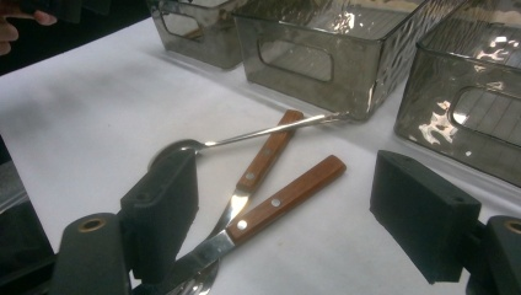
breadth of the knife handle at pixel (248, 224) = 14 millimeters
